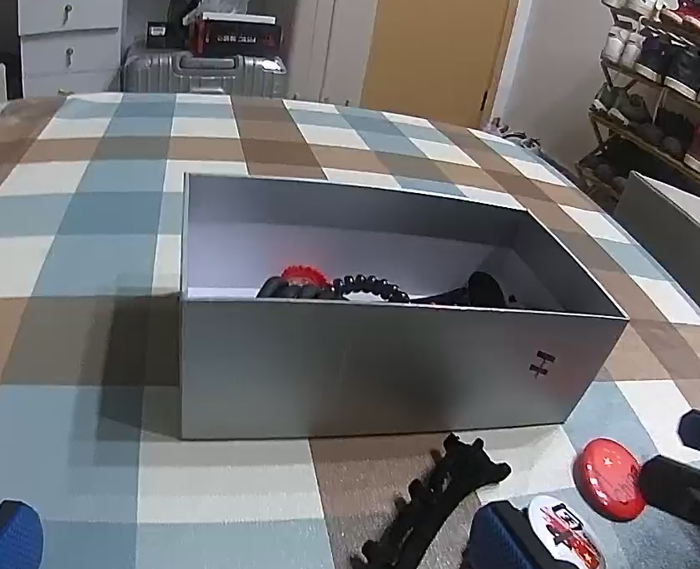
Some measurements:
Operator: closer one? the spot at (x=133, y=61) / the red badge at (x=609, y=478)
Robot: The red badge at (x=609, y=478), by the look of it.
Operator: 40 centimeters — is the spot at (x=318, y=454) closer than that to the camera?
Robot: Yes.
Operator: Estimate depth: the black toothed hair clip at (x=414, y=536).
Robot: 15.2 centimeters or so.
Operator: What is the depth value of the grey box at (x=389, y=370)?
Robot: I'd estimate 17.7 centimeters.
Operator: Taking 400 centimeters as the threshold, is the spot at (x=458, y=81) beyond it from the camera?
Robot: No.
Operator: What's the z-distance of the spot at (x=503, y=14) from the camera?
Robot: 222.8 centimeters or so.
Operator: How far into the scene is the spot at (x=313, y=162), counting from the camera?
Robot: Approximately 43.5 centimeters.
